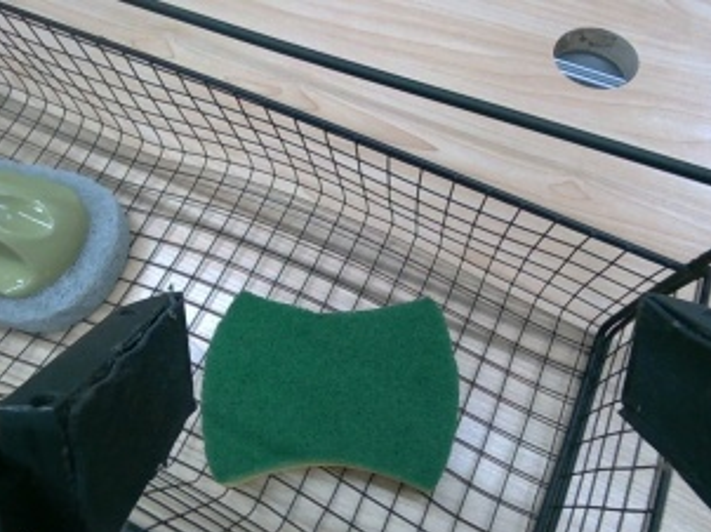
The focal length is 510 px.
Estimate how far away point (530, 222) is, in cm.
26.1
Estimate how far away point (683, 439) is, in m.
0.078
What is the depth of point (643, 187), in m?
0.267
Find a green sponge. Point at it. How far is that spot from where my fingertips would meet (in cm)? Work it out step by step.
Where the fingertips would meet: pixel (404, 321), depth ≈ 11.2 cm
Green sponge: pixel (333, 384), depth ≈ 19.9 cm
Forward = object depth − fingertip depth = 19.9 − 11.2 = 8.7 cm
Right of the fingertips ≈ -2.1 cm
Down from the fingertips ≈ 3.1 cm
Straight-line distance = √(forward² + right² + down²) = √(8.7² + (-2.1)² + 3.1²) = 9.5 cm
